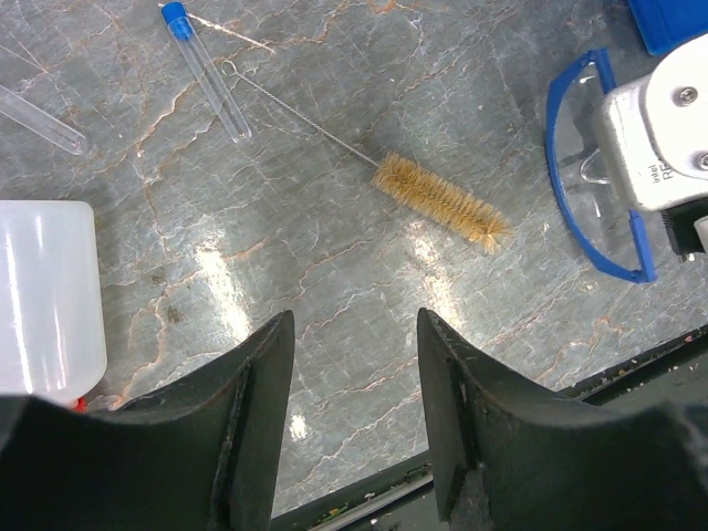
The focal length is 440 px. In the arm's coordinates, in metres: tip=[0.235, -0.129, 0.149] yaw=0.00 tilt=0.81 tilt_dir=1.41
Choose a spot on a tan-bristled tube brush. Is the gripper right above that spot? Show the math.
Tan-bristled tube brush: pixel (404, 179)
Where the gripper would land: (323, 279)
Offset right in the picture ≈ 0.051 m
Offset up in the picture ≈ 0.063 m
Picture right, in the arm's axes = (cos(yaw), sin(yaw)) = (cos(0.00), sin(0.00)) = (1.000, 0.000)
Picture up, in the arm's axes = (-sin(yaw), cos(yaw)) = (0.000, 1.000)
Move = offset right * picture right + offset up * picture up = 0.051 * (1.000, 0.000) + 0.063 * (0.000, 1.000) = (0.051, 0.063) m
New position = tip + move = (0.235, -0.129) + (0.051, 0.063) = (0.286, -0.066) m
Distance to move = sqrt(0.051^2 + 0.063^2) = 0.081 m
Lined up (within 0.02 m)? 0.081 >= 0.02, so no
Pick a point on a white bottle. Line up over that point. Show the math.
White bottle: pixel (52, 337)
Where the gripper would land: (323, 279)
Offset right in the picture ≈ -0.144 m
Offset up in the picture ≈ -0.023 m
Picture right, in the arm's axes = (cos(yaw), sin(yaw)) = (cos(0.00), sin(0.00)) = (1.000, 0.000)
Picture up, in the arm's axes = (-sin(yaw), cos(yaw)) = (0.000, 1.000)
Move = offset right * picture right + offset up * picture up = -0.144 * (1.000, 0.000) + (-0.023) * (0.000, 1.000) = (-0.144, -0.023) m
New position = tip + move = (0.235, -0.129) + (-0.144, -0.023) = (0.091, -0.152) m
Distance to move = sqrt((-0.144)^2 + (-0.023)^2) = 0.146 m
Already lined up (within 0.02 m)? 0.146 >= 0.02, so no
